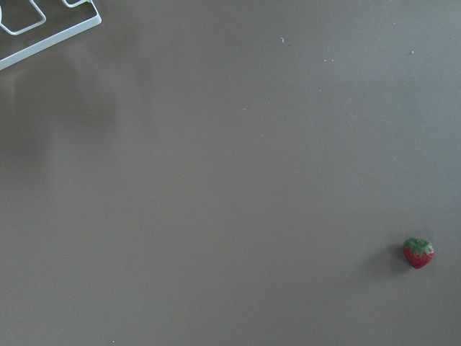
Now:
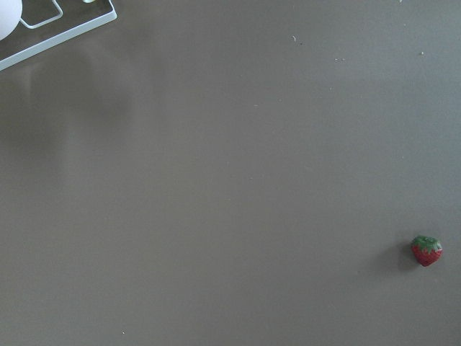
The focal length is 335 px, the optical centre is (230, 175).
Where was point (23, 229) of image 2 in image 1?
[9, 239]
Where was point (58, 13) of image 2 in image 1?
[41, 19]
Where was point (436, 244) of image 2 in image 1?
[428, 247]
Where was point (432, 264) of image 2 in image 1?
[424, 267]
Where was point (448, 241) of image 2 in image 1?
[440, 243]
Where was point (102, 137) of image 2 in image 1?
[88, 144]
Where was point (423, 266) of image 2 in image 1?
[415, 268]
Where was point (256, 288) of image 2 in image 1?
[246, 294]
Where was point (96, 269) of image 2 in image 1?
[85, 278]
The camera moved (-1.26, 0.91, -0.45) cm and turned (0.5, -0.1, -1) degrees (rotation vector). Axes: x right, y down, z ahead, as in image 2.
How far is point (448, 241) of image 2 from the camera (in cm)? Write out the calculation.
In image 1: (440, 243)
Lens distortion: small
Corrected for the turn = (440, 243) rotated by (-0.5, 0.1, 1) degrees = (440, 250)
Disparity in y = 250 - 241 = 9 px, too small to triangulate
Depth by eye ≈ 41.5 cm
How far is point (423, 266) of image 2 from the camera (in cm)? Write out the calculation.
In image 1: (415, 268)
Lens distortion: small
Corrected for the turn = (415, 268) rotated by (-0.5, 0.1, 1) degrees = (415, 274)
Disparity in x = 415 - 423 = -8 px, too small to triangulate
Depth by eye ≈ 39.7 cm
